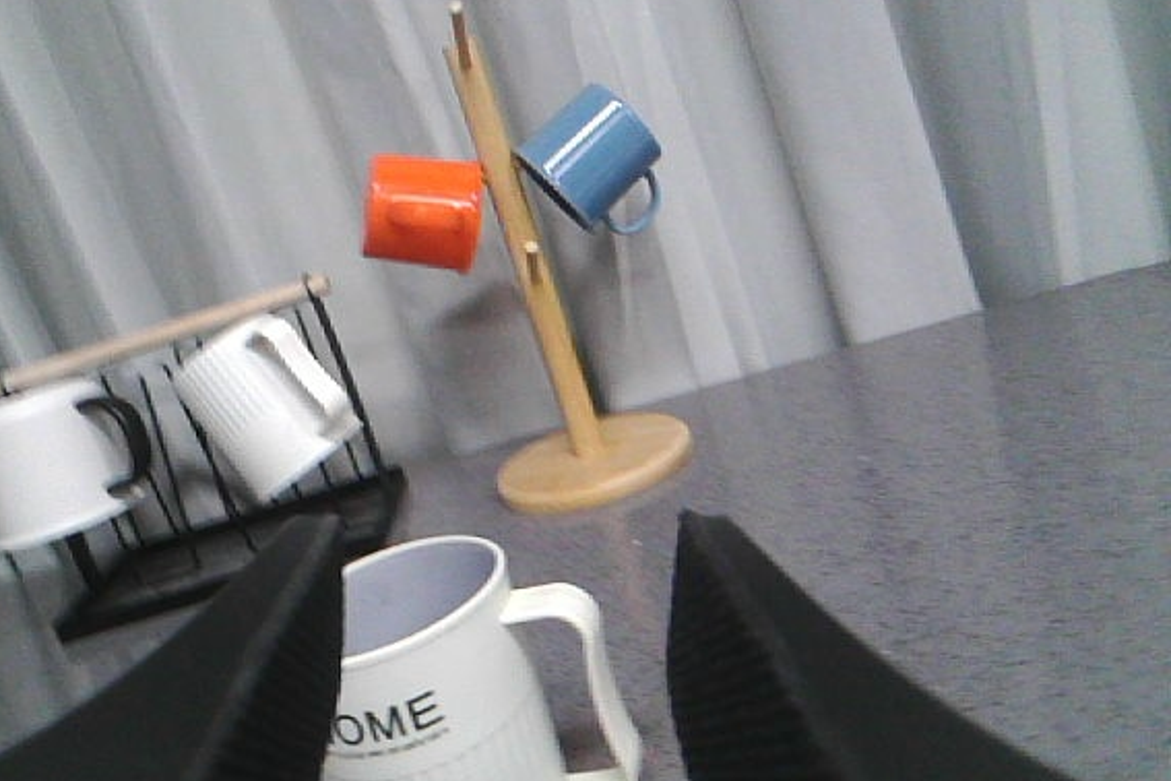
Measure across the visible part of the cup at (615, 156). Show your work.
Physical size ≈ 7.6 cm
Opposite edges: (559, 208), (646, 129)
Apparent size = √((646 - 559)² + (208 - 129)²) = 118 px
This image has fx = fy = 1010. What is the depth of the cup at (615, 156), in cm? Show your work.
Depth = focal length × physical size / apparent size = 1010 × 7.6 / 118 = 65.1 cm
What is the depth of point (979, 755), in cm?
7.0
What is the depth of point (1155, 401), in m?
0.532
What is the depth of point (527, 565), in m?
0.577
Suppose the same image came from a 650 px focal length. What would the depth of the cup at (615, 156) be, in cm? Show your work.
Depth = focal length × physical size / apparent size = 650 × 7.6 / 118 = 41.9 cm
